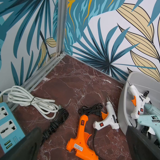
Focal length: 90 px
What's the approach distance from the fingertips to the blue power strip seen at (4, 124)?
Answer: 10.6 cm
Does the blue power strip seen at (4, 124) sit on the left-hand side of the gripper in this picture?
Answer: yep
